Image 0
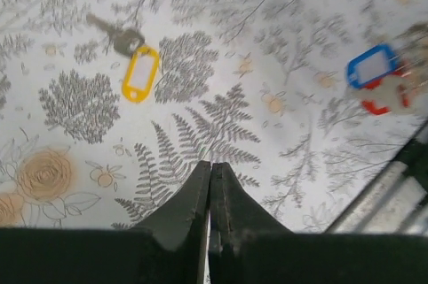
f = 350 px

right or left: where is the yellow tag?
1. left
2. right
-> 1.
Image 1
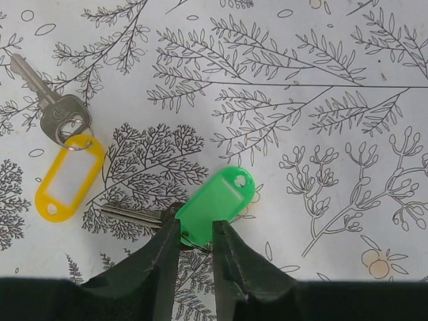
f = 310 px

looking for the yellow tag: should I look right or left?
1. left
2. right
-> 1.
